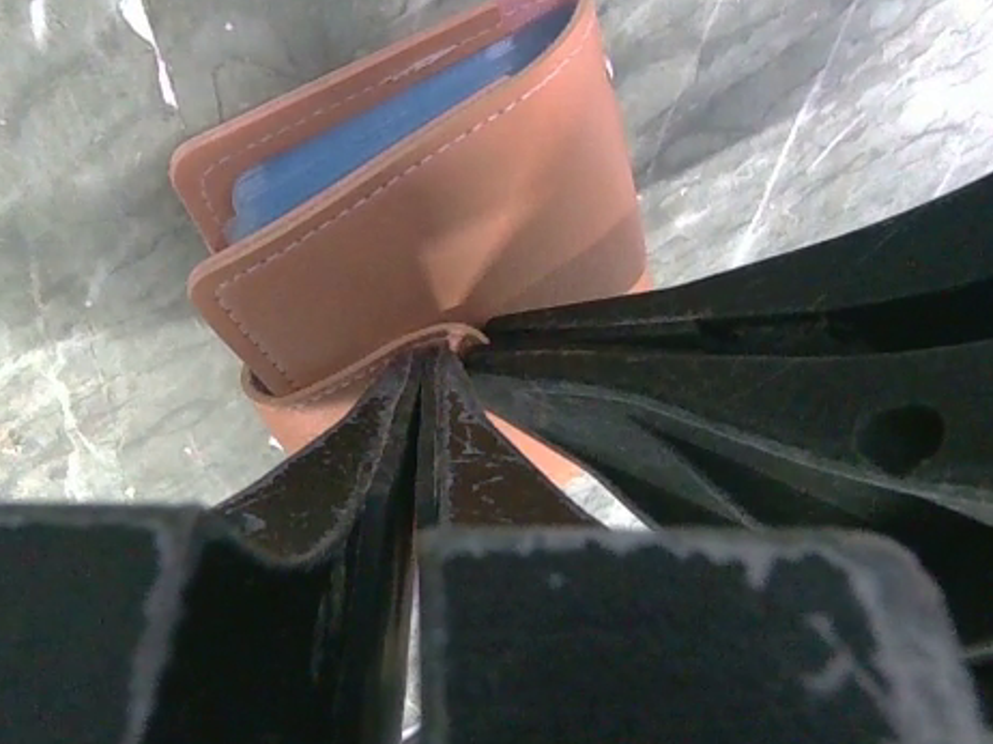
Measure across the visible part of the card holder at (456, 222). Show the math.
Physical span ≈ 7.7 cm
Opposite edges: (200, 313), (620, 116)
Span in the image = sqrt((620 - 200)^2 + (313 - 116)^2) = 464 px
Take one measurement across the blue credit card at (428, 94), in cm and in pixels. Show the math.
Physical span ≈ 6.3 cm
Opposite edges: (234, 211), (572, 9)
Span in the image = sqrt((572 - 234)^2 + (211 - 9)^2) = 394 px
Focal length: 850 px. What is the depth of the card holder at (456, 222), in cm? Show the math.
Distance from the camera = focal length * physical span / span in the image = 850 * 7.7 / 464 = 14.1 cm
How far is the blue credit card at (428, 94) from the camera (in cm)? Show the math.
Distance from the camera = focal length * physical span / span in the image = 850 * 6.3 / 394 = 13.6 cm
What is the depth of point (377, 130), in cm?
13.1
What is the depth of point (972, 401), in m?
0.086
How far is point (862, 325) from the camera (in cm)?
10.7
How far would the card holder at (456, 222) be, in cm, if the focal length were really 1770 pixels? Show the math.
Distance from the camera = focal length * physical span / span in the image = 1770 * 7.7 / 464 = 29.4 cm
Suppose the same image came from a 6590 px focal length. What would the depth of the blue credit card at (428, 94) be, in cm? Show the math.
Distance from the camera = focal length * physical span / span in the image = 6590 * 6.3 / 394 = 105.4 cm
